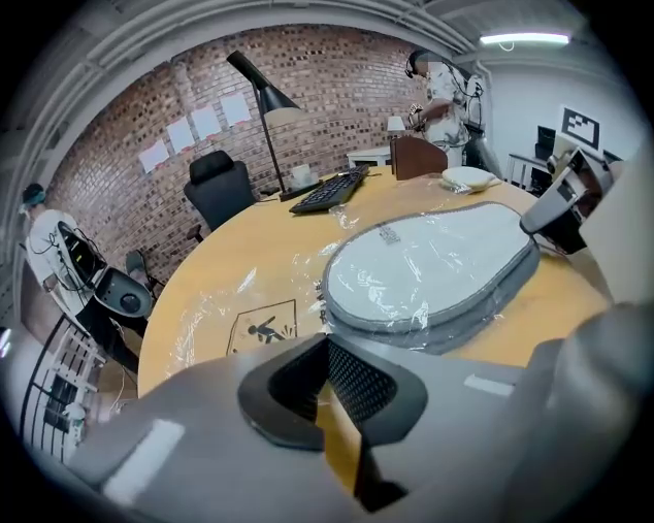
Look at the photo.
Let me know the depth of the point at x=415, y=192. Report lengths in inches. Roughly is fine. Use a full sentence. Relative to the camera, the point at x=415, y=192 sits at a depth of 12 in.
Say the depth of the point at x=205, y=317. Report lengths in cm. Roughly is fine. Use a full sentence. The camera is separated from the point at x=205, y=317 by 17 cm.
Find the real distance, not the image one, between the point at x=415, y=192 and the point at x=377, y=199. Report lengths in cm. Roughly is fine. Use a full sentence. From the point at x=415, y=192 to the point at x=377, y=199 it is 9 cm.
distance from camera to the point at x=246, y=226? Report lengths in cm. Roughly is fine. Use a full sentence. The depth of the point at x=246, y=226 is 40 cm.
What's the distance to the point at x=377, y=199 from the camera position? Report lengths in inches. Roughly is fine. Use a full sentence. The depth of the point at x=377, y=199 is 12 in.
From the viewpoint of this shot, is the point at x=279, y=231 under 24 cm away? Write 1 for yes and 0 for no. 0
